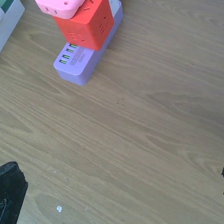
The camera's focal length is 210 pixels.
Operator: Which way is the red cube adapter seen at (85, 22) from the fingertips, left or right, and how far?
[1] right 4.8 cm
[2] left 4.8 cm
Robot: 2
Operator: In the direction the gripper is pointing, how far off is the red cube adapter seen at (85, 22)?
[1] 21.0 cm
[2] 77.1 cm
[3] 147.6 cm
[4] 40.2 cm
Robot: 1
